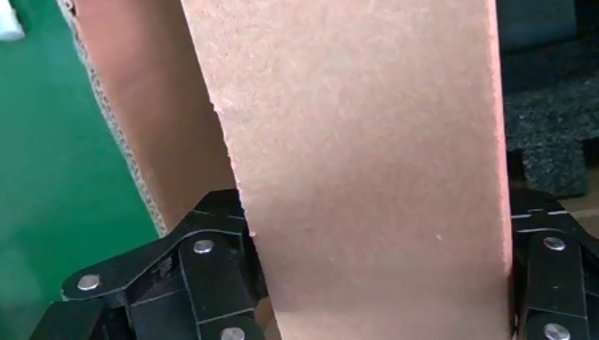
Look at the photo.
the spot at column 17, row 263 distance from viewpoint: 5.4 feet
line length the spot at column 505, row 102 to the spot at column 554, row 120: 0.1 feet
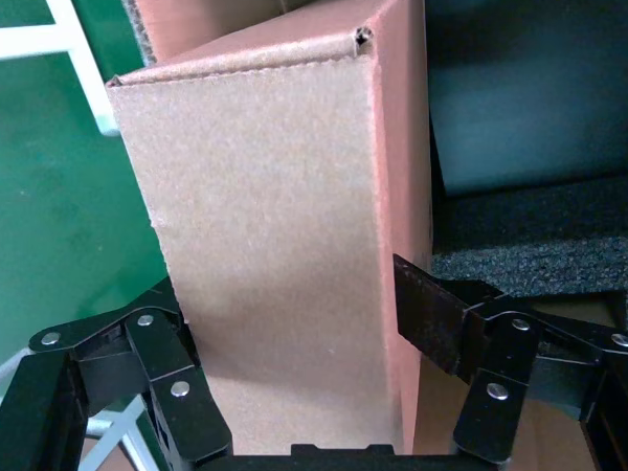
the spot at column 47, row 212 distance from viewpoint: 4.8 feet
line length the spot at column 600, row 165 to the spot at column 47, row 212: 5.1 feet
